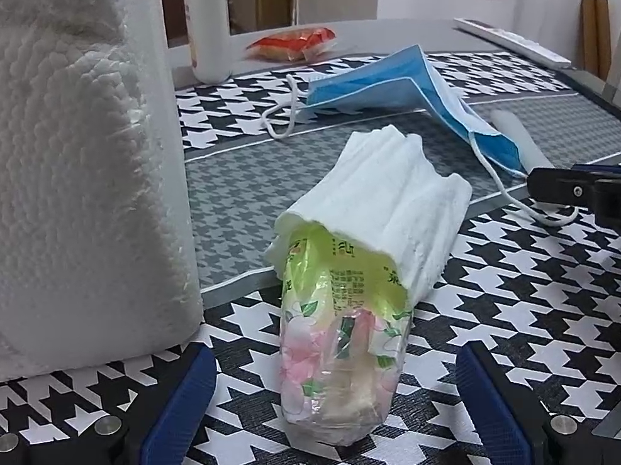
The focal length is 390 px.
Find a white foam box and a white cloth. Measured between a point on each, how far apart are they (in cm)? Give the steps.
White foam box: at (11, 223), depth ≈ 7.4 cm
White cloth: at (382, 198), depth ≈ 14.3 cm
Offset across the image ≈ 10.1 cm
Depth offset = 14.3 - 7.4 = 6.9 cm
Straight-line distance = √(offset across the image² + depth offset²) = √(10.1² + 6.9²) = 12.2 cm
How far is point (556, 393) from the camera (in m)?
0.123
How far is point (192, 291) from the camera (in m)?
0.127
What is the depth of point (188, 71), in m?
0.341
